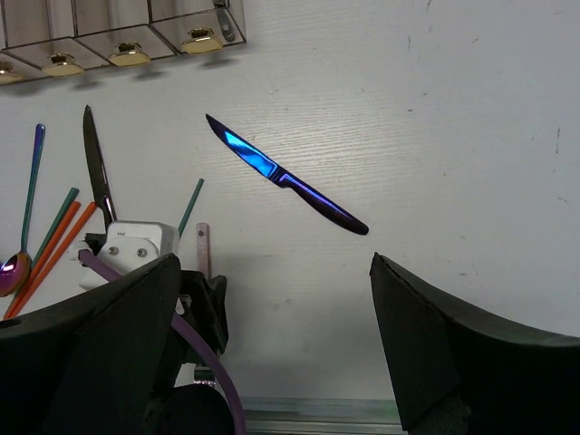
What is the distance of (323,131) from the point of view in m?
0.37

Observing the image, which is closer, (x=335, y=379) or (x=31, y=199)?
(x=335, y=379)

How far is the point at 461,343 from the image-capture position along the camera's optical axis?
0.239 ft

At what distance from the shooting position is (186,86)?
0.39 meters

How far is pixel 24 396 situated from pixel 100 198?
15.47 inches

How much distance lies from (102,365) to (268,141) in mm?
319

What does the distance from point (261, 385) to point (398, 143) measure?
0.30m

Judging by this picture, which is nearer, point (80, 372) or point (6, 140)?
point (80, 372)

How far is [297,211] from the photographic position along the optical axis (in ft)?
1.24

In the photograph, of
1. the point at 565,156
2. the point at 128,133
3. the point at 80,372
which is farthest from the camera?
the point at 128,133

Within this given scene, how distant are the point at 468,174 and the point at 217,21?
0.29m

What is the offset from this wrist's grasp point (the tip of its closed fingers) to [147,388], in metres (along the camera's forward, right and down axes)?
(-0.033, -0.041, 0.038)

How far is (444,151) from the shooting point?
354 millimetres

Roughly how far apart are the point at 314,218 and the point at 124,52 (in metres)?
0.26

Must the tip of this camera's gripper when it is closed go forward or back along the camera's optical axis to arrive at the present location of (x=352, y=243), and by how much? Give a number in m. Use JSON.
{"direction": "forward", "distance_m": 0.220}

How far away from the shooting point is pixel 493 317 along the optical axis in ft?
0.28

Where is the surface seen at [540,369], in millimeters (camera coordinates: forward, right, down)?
(51, 36, 21)

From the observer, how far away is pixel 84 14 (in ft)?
1.14

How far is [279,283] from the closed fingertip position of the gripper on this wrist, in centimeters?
23.8

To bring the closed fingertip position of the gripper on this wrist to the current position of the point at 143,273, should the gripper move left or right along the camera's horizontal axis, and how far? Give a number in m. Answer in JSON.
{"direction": "left", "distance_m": 0.042}

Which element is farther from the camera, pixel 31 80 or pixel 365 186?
pixel 31 80

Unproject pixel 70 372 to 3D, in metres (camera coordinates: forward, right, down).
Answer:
(0.075, -0.047, 0.032)

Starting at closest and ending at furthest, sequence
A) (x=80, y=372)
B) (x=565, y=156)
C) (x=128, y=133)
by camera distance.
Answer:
(x=80, y=372), (x=565, y=156), (x=128, y=133)

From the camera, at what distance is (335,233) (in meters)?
0.37

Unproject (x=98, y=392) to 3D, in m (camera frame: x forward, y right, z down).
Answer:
(0.086, -0.047, 0.042)

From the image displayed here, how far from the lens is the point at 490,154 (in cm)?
34.7

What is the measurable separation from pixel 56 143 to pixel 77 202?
0.250 ft
